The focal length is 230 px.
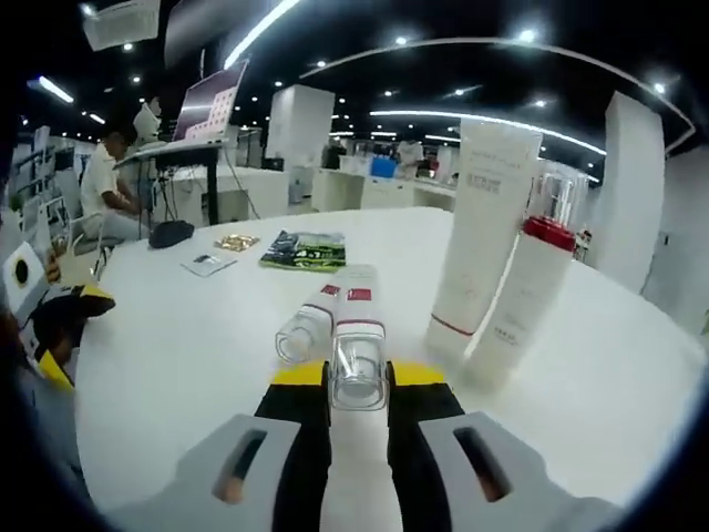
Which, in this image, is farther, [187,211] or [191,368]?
[187,211]

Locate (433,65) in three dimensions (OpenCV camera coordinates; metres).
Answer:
(1.125, -2.941, 2.500)

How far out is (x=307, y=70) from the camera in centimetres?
310.9

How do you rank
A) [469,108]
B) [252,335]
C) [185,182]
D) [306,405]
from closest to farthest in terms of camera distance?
[306,405] < [252,335] < [185,182] < [469,108]

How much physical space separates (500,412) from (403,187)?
8.793 ft

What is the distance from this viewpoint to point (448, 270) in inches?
6.43

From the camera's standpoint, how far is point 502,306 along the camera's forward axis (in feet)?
0.438

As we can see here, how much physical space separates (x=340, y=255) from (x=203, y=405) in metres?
0.269

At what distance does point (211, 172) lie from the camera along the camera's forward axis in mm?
615

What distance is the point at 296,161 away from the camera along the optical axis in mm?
3960

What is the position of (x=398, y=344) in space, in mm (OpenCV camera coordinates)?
(33, 72, 190)

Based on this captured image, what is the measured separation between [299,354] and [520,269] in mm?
156

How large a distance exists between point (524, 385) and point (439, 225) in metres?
0.575

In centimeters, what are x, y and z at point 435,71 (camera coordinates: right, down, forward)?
(120.0, -295.9, 263.9)

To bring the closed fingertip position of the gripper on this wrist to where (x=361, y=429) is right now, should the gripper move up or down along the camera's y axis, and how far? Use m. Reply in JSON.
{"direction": "down", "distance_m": 0.047}

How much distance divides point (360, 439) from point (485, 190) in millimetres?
174

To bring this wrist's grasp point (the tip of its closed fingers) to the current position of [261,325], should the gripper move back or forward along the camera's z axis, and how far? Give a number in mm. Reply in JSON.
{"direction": "forward", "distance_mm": 62}

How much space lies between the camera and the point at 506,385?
0.147m

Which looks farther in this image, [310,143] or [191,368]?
[310,143]

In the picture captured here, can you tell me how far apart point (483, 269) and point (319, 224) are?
397 millimetres

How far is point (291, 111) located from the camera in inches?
139.79

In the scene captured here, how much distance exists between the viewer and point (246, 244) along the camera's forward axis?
0.347 m

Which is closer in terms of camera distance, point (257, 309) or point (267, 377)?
point (267, 377)

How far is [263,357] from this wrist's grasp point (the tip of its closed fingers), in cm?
9.0

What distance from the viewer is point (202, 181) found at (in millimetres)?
1350

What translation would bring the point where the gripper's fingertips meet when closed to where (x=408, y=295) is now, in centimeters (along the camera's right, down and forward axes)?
(4.6, -1.4, 14.2)

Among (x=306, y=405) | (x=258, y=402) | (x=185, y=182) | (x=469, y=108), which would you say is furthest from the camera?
(x=469, y=108)
